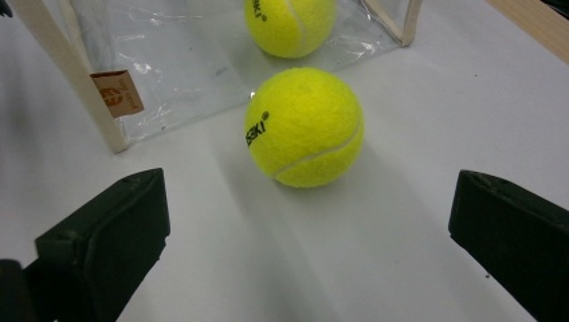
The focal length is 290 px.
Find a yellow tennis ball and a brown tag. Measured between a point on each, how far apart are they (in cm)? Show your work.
Yellow tennis ball: at (305, 114), depth ≈ 13.3 cm
Brown tag: at (113, 82), depth ≈ 15.2 cm
Difference across the image ≈ 10.1 cm
Depth difference = 15.2 − 13.3 = 1.9 cm
Total distance = √(difference across the image² + depth difference²) = √(10.1² + 1.9²) = 10.3 cm
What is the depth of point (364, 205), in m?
0.18
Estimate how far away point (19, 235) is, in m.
0.16
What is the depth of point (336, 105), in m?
0.14
